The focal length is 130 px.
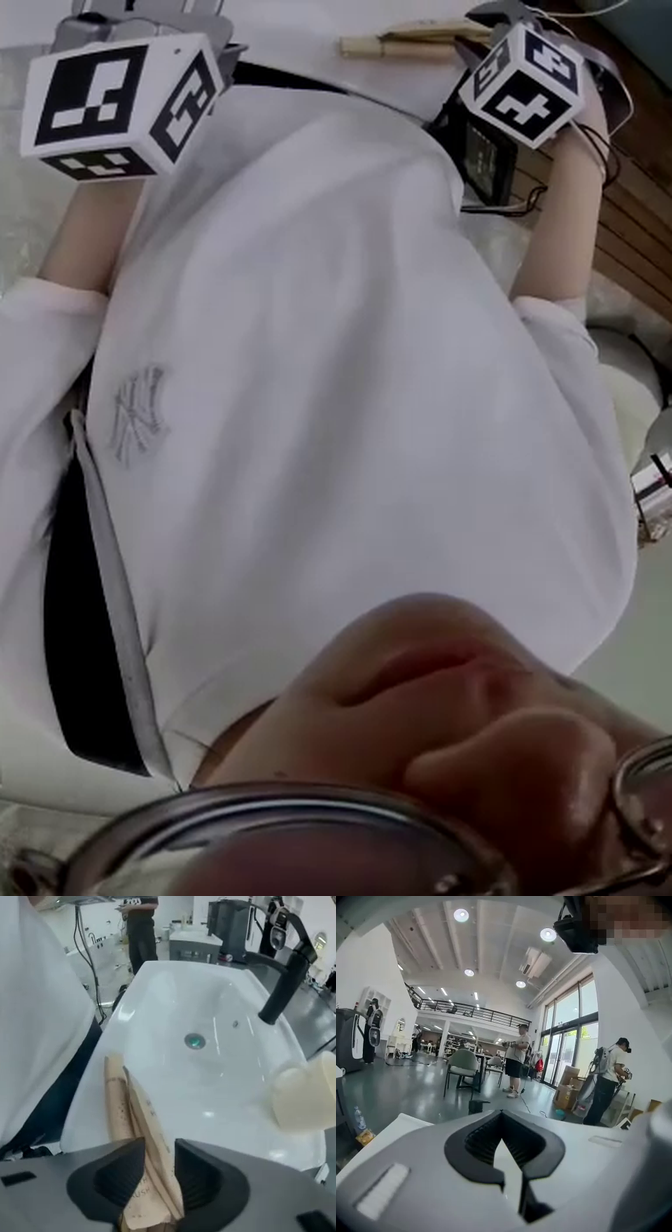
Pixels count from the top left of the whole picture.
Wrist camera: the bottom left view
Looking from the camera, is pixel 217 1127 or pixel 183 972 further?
pixel 183 972

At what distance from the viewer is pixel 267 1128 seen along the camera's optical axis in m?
0.14

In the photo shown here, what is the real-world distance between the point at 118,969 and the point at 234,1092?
222.6 cm

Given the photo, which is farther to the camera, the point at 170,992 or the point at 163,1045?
the point at 170,992

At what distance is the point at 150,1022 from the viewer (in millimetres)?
259

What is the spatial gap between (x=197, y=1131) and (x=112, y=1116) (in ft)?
0.34

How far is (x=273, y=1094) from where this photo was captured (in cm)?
15.6

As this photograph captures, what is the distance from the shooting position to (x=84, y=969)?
1.34 meters

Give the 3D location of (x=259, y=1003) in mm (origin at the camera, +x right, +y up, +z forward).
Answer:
(246, 168, 293)

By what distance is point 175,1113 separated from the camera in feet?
0.53

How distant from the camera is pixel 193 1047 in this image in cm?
23.4

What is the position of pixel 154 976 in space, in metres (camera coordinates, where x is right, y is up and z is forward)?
(-0.039, 0.274, 0.363)

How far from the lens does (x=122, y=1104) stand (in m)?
0.14

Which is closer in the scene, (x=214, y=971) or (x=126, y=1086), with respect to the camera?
(x=126, y=1086)

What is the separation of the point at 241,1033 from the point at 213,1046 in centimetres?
7.9

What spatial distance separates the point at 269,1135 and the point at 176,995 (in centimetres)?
35.6

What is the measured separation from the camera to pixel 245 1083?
18.6 cm

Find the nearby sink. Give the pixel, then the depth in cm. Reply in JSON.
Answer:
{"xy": [168, 1001], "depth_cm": 30.4}
